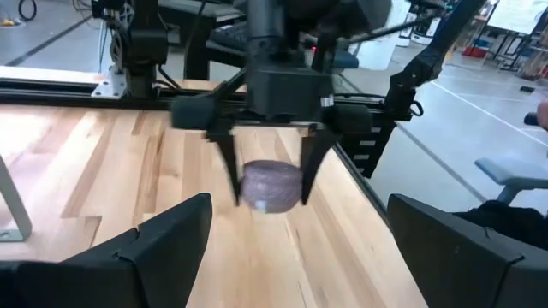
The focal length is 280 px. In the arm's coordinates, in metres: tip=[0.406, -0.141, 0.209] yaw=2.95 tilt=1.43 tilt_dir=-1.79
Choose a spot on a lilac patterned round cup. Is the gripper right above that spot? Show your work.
Lilac patterned round cup: pixel (272, 178)
Going straight down, the gripper lands: below the image
Gap right in the image ≈ -0.001 m
Gap up in the image ≈ 0.127 m
Image right, in the arm's axes = (cos(yaw), sin(yaw)) = (cos(2.95), sin(2.95)) = (-0.982, 0.190)
Image up, in the arm's axes = (-sin(yaw), cos(yaw)) = (-0.190, -0.982)
Move = gap right * image right + gap up * image up = -0.001 * (-0.982, 0.190) + 0.127 * (-0.190, -0.982) = (-0.023, -0.125) m
Goal = tip + move = (0.406, -0.141) + (-0.023, -0.125) = (0.383, -0.266) m
Length of the move = sqrt((-0.023)^2 + (-0.125)^2) = 0.127 m
Lined up (within 0.02 m)? 0.127 >= 0.02, so no
